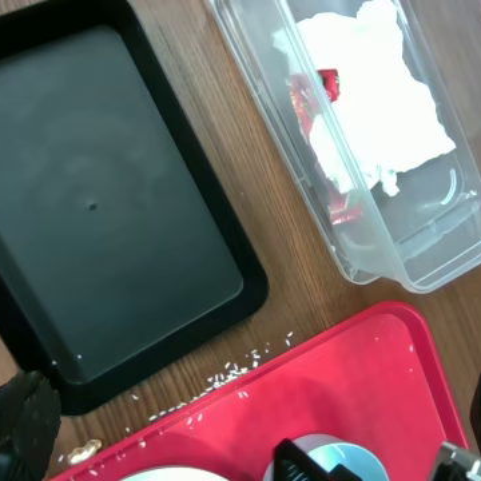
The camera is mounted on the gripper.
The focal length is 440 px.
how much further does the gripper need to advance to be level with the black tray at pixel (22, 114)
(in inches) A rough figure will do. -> about 10 inches
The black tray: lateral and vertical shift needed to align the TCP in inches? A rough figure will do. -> left by 7 inches and up by 1 inch
